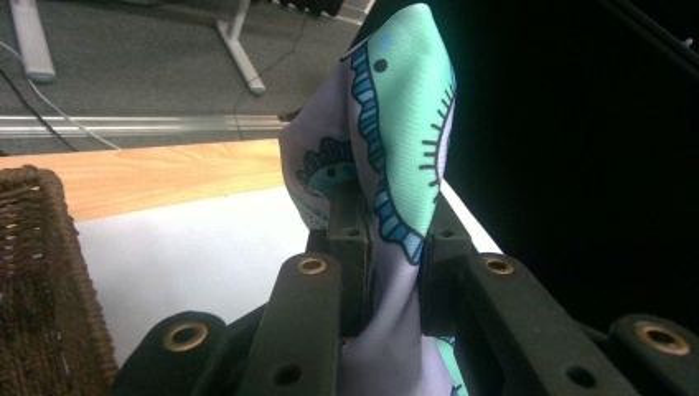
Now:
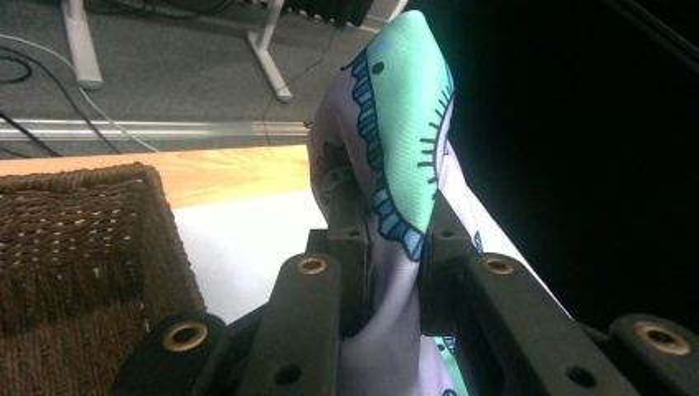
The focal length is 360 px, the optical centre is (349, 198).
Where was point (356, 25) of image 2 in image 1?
[332, 15]
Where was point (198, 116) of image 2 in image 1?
[164, 110]
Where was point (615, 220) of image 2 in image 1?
[594, 210]
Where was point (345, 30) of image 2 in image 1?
[320, 20]
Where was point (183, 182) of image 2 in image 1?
[124, 184]
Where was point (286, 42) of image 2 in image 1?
[258, 32]
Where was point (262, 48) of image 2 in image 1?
[233, 38]
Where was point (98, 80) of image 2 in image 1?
[50, 72]
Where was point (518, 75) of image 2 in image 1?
[495, 63]
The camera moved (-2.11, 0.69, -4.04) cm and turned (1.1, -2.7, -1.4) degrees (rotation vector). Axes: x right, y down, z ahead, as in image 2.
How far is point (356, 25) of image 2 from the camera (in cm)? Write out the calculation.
Match in image 1: (332, 15)
Lens distortion: small
With the camera's turn undone = (332, 15) rotated by (-1.1, 2.7, 1.4) degrees = (353, 24)
Shift in x = 353 − 356 = -3 px, too small to triangulate
Estimated depth ≈ 263.3 cm
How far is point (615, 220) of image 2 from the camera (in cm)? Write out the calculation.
Match in image 1: (594, 210)
Lens distortion: small
With the camera's turn undone = (594, 210) rotated by (-1.1, 2.7, 1.4) degrees = (619, 224)
Shift in x = 619 − 615 = 4 px, too small to triangulate
Estimated depth ≈ 85.6 cm
